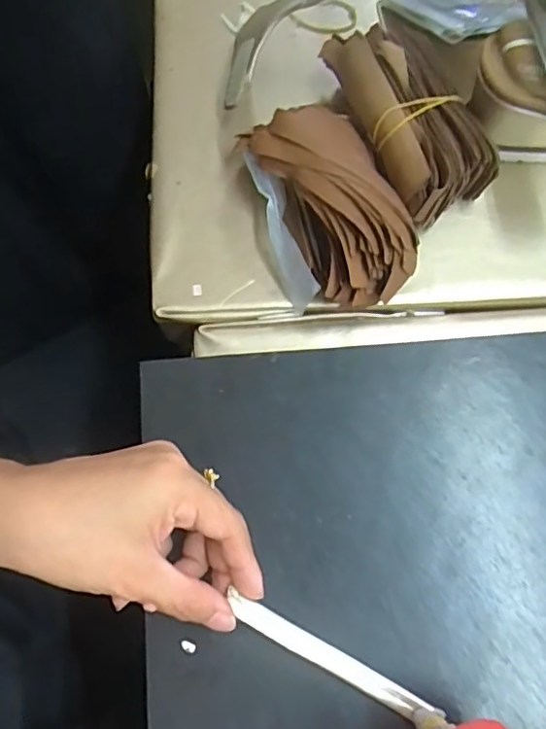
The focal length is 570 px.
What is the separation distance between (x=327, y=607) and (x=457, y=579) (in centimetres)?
7.0

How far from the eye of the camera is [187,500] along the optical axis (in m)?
0.25

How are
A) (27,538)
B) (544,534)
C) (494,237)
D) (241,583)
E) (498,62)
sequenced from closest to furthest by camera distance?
1. (27,538)
2. (241,583)
3. (544,534)
4. (498,62)
5. (494,237)

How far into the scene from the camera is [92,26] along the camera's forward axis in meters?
0.40

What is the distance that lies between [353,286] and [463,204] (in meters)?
0.13

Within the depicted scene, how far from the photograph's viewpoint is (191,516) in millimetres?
252

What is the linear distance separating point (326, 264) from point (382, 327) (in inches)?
2.38

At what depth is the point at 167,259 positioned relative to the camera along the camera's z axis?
380 mm

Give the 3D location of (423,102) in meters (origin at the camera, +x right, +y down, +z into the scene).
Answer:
(0.094, -0.164, 0.361)

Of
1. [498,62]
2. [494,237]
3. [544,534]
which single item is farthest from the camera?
[494,237]

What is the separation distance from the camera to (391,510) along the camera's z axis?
31.2cm

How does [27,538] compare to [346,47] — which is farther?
[346,47]

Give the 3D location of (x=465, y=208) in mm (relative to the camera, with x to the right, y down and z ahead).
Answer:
(133, -107, 395)

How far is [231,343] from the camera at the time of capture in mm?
372

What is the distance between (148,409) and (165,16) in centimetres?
32.4

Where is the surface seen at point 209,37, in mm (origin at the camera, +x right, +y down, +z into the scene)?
(-49, -251, 442)

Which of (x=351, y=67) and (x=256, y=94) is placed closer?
(x=351, y=67)

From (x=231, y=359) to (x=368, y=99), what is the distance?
190 mm

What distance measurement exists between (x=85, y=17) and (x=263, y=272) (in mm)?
209

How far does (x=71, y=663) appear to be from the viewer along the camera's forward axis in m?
0.44

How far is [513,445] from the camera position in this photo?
326 millimetres

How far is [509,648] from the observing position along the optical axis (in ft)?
0.96

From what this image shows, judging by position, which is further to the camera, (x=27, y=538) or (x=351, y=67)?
(x=351, y=67)
